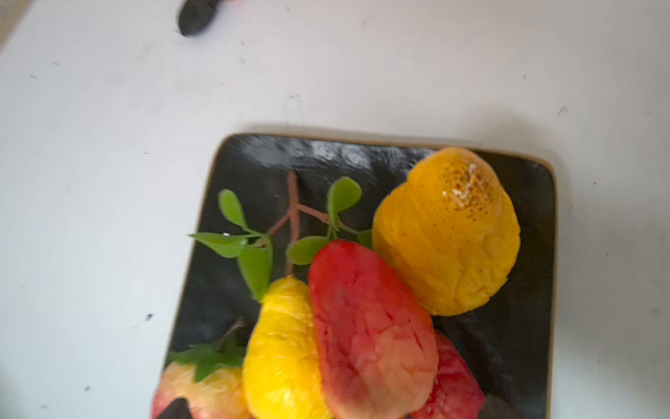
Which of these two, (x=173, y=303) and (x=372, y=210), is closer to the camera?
(x=372, y=210)

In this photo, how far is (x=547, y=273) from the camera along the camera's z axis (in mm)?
184

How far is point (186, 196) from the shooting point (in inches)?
10.56

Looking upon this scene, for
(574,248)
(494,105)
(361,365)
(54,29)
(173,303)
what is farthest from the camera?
(54,29)

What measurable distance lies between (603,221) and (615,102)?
6.4cm

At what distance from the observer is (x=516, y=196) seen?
194 millimetres

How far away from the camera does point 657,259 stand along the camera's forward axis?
19.1cm

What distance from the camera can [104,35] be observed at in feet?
1.046

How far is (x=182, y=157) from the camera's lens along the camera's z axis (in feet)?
0.903

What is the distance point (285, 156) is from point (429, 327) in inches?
5.20

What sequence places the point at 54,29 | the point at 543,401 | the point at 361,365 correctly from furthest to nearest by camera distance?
the point at 54,29 → the point at 543,401 → the point at 361,365

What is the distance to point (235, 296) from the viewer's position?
230mm

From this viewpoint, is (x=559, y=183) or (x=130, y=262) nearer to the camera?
(x=559, y=183)

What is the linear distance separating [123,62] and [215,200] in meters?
0.161

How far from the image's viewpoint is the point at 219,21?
291 millimetres

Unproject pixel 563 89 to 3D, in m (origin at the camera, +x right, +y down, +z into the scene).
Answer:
(0.132, -0.065, 0.218)

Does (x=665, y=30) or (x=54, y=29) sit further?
(x=54, y=29)

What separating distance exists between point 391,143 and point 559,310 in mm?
121

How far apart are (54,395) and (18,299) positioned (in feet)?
0.251

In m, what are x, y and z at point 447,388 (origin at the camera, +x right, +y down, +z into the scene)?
(0.049, 0.072, 0.165)

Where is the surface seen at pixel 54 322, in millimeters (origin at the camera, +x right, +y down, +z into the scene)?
(-204, 77, 276)

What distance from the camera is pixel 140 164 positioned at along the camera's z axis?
0.284 metres

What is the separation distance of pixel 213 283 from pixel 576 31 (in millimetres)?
259
